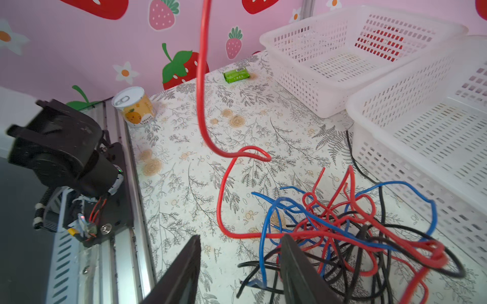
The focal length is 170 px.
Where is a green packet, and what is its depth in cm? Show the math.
Position in the image: (239, 74)
Endpoints: (224, 78), (247, 71)
Size in pixels = √((247 - 224)² + (78 - 71)²) = 24 px
True size ≈ 7.1 cm
Distance = focal length × true size / size in pixels = 170 × 7.1 / 24 = 50.3 cm
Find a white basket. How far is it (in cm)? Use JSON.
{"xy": [338, 49], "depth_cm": 52.3}
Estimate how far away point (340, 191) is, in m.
0.272
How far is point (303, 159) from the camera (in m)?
0.318
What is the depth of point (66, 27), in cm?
38.7
